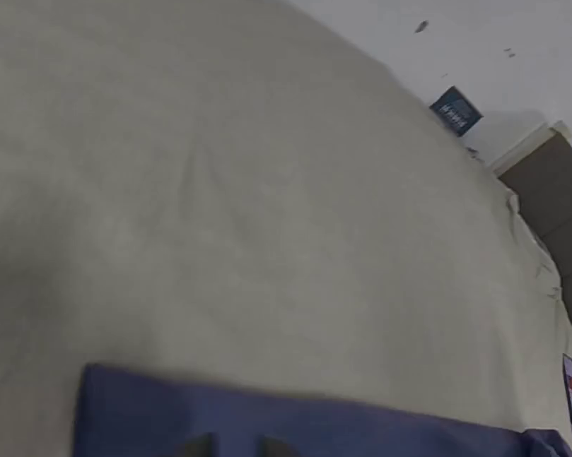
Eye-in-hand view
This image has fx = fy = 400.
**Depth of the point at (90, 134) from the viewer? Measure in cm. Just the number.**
25.1

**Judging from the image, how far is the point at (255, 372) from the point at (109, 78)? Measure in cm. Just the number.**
25.5

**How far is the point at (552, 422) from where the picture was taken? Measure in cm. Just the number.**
56.8

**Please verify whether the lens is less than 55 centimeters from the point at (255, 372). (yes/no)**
yes

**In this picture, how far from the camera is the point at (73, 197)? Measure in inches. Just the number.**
8.5

